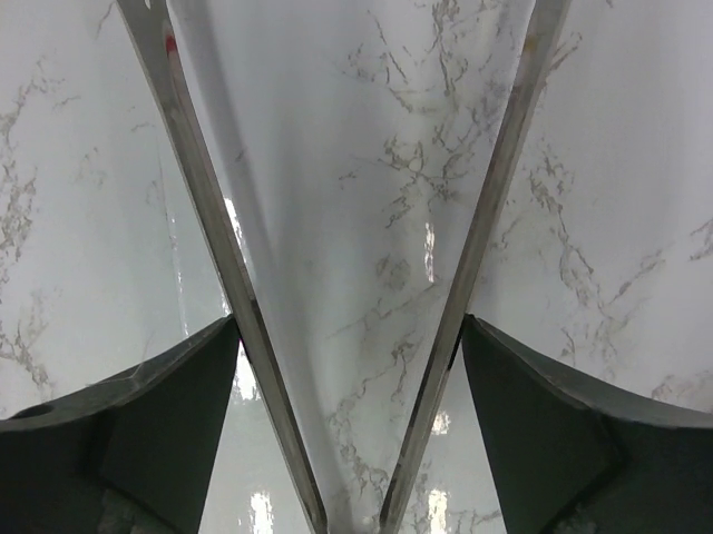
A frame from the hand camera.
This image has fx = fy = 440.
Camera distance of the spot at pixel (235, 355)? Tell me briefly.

148 mm from the camera.

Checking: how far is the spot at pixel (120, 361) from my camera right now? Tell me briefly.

About 168 mm.

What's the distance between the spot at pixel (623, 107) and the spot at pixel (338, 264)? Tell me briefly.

roughly 110 mm

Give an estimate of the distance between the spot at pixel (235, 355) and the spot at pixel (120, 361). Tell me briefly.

I get 55 mm.

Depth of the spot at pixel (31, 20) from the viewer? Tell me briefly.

It's about 143 mm away.

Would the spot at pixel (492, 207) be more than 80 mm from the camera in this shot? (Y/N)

Y

